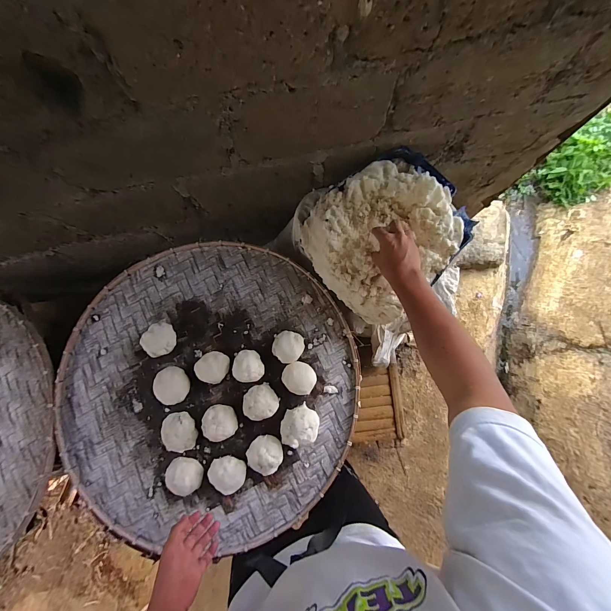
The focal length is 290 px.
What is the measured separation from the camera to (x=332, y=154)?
0.655 metres

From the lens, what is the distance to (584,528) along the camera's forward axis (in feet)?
0.637

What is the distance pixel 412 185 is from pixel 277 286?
38.3cm

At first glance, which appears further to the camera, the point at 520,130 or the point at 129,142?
the point at 520,130

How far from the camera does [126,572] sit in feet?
4.135

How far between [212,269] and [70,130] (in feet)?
1.224

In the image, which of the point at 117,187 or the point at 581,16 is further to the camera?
the point at 117,187

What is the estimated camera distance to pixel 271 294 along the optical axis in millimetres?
750

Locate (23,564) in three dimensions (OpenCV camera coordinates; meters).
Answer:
(-1.239, 1.137, 1.294)

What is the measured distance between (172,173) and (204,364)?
0.423 meters

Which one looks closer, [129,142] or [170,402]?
[129,142]

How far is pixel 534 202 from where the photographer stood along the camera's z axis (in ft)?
4.997

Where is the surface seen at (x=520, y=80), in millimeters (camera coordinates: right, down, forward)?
(393, -411, 539)

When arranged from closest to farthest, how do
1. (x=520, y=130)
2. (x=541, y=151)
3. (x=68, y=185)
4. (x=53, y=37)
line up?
1. (x=53, y=37)
2. (x=68, y=185)
3. (x=520, y=130)
4. (x=541, y=151)

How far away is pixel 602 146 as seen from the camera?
57.52 inches

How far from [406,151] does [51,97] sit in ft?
2.131

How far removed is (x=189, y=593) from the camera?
0.487 metres

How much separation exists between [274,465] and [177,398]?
0.884 ft

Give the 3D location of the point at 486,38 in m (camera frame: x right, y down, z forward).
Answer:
(0.273, -0.402, 0.445)

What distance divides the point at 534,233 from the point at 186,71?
1733 mm

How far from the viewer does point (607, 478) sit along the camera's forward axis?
121.5 centimetres

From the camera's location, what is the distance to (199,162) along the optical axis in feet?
1.994

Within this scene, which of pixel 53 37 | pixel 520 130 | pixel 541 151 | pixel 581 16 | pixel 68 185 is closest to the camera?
pixel 53 37
